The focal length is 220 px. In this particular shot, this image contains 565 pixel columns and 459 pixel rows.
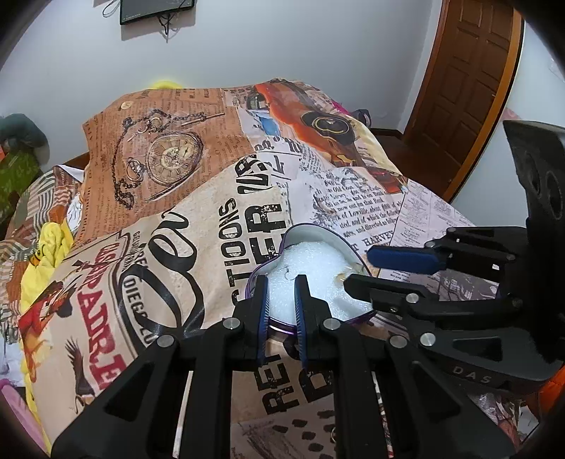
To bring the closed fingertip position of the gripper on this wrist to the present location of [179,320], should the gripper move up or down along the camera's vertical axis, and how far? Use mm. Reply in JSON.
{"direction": "down", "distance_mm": 44}

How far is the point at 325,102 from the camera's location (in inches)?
23.41

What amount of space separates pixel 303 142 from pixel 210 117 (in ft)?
0.749

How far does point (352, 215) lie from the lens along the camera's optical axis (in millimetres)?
241

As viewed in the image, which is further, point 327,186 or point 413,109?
point 413,109

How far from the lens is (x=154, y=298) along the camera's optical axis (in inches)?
6.57

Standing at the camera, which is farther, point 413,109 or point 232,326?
point 413,109

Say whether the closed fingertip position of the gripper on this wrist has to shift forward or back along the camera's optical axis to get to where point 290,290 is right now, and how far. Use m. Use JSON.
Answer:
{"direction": "forward", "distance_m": 0.028}

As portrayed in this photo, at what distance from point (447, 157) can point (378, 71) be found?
3.065 ft

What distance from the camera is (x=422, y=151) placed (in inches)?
64.92

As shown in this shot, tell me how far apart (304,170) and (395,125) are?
208.1 centimetres

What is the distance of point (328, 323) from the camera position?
0.077m

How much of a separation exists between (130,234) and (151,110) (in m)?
0.301

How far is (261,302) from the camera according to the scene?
95mm

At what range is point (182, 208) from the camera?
0.246m

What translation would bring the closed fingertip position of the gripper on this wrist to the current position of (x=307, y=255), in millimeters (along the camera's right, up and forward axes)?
(22, 11, 54)

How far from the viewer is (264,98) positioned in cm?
58.3

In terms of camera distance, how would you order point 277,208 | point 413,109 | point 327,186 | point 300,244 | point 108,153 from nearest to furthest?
point 300,244 → point 277,208 → point 327,186 → point 108,153 → point 413,109

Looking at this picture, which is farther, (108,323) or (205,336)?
(108,323)

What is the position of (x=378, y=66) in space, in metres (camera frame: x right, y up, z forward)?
(0.749, 1.267, 1.232)

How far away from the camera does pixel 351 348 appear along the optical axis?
6.3cm

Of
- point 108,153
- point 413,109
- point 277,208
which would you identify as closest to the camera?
point 277,208

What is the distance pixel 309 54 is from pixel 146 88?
3.312 ft

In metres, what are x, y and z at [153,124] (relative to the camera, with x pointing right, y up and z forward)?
(-0.286, 0.229, 0.380)

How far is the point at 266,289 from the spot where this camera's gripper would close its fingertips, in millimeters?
24

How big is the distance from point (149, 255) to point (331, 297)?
0.565 ft

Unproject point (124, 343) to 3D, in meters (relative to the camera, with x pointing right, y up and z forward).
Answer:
(-0.134, -0.099, 0.128)
